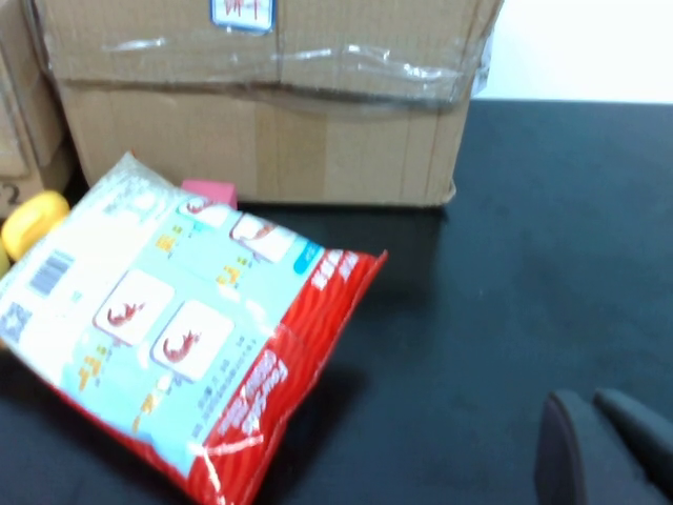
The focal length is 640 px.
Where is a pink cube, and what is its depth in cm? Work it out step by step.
Location: (218, 192)
Edge pixels: (189, 180), (235, 197)
Size in the image = √((235 − 189)² + (197 − 180)²) = 49 px
Real size ≈ 3.7 cm
Distance from the camera = focal length × real size ÷ size in the image = 640 × 3.7 ÷ 49 = 48.3 cm
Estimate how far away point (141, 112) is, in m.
0.460
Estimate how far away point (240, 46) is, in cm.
41.1
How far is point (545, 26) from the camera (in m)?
0.609
